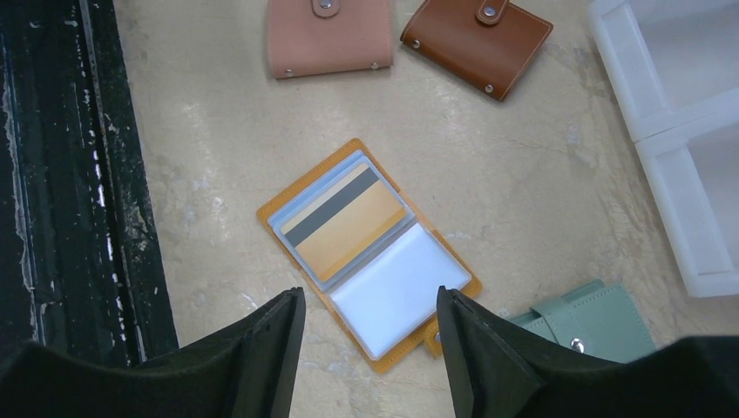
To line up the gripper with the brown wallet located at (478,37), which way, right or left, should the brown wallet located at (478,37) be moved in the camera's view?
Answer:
Left
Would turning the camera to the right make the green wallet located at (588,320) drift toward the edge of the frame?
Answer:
No
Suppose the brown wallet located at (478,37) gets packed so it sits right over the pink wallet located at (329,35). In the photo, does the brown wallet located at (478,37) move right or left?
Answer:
Left
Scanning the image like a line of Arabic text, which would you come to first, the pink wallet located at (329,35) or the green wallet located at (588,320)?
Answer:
The green wallet
